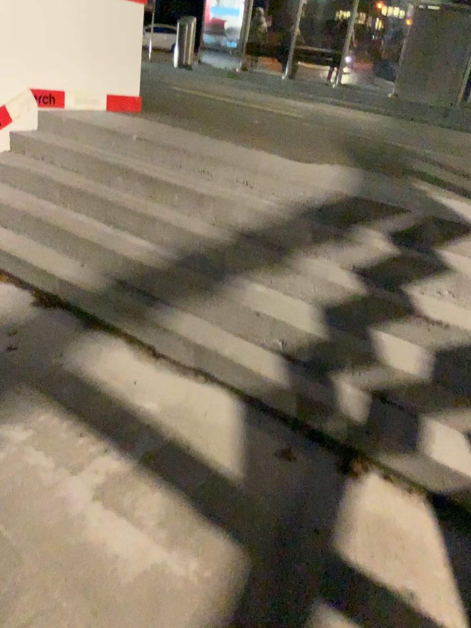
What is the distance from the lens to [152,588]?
1551 millimetres

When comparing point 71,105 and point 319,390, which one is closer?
point 319,390

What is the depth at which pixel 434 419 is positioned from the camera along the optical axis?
2188mm

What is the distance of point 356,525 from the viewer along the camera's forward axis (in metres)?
1.90

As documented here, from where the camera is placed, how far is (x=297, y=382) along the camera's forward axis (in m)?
2.39

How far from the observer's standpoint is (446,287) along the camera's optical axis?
2.58 metres

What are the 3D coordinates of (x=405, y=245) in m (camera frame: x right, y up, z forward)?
(0.93, 0.34, 2.84)

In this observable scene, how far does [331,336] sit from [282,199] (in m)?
1.11

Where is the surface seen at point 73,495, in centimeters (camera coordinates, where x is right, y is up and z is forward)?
(-56, -66, 182)

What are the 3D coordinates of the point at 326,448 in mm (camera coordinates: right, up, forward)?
(391, -604, 2215)

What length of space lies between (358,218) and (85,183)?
6.27ft

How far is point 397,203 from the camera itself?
10.3 feet

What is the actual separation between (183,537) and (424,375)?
126 centimetres

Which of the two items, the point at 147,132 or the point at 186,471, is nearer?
the point at 186,471

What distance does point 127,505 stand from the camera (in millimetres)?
1814

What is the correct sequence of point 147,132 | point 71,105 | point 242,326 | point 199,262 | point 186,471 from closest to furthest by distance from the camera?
point 186,471, point 242,326, point 199,262, point 147,132, point 71,105

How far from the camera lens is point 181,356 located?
262 cm

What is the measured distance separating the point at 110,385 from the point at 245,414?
64 centimetres

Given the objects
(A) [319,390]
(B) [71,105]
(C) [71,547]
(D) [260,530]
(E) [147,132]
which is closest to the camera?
(C) [71,547]

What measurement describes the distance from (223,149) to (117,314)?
5.29 ft

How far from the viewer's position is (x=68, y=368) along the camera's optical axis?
2.46 m

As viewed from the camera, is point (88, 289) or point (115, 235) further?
point (115, 235)

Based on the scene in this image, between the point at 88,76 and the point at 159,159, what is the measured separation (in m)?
1.56
